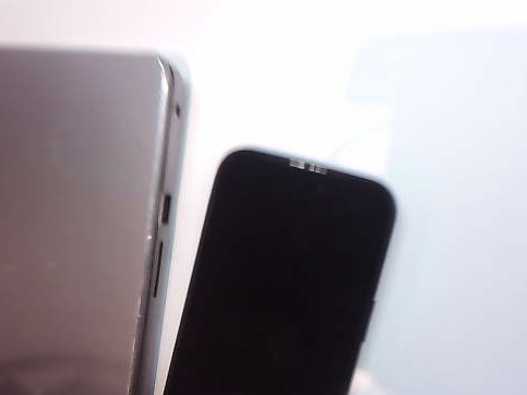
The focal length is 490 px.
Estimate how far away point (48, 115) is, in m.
0.229
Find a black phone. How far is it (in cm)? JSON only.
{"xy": [296, 237], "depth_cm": 20.5}
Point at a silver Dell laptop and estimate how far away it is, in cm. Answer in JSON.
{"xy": [68, 136], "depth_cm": 22.6}
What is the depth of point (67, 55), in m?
0.224
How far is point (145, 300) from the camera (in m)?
0.219
